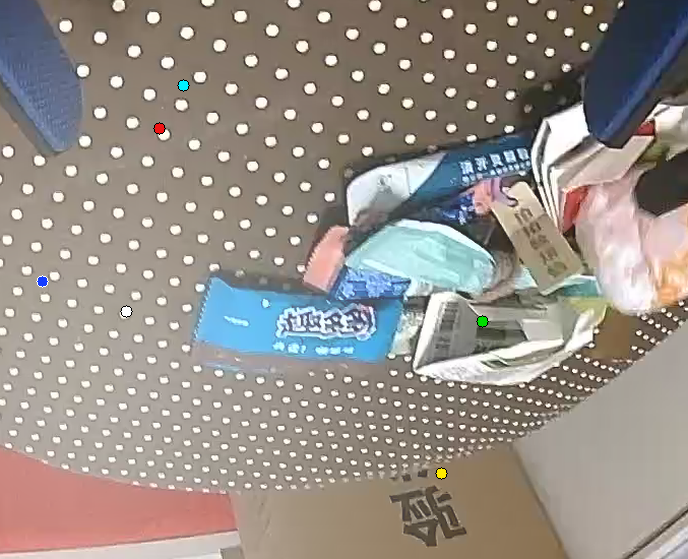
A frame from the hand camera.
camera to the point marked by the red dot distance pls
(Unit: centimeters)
19.9
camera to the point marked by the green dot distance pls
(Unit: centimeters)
27.6
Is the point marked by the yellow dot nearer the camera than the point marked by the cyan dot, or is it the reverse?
point marked by the cyan dot
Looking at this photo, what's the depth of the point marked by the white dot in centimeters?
25.2
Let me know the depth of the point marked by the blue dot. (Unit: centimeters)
22.4
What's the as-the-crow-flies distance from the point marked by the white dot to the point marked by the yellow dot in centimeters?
86.0
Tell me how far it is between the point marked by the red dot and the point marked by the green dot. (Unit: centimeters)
16.1
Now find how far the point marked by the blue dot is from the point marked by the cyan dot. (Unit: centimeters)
9.6
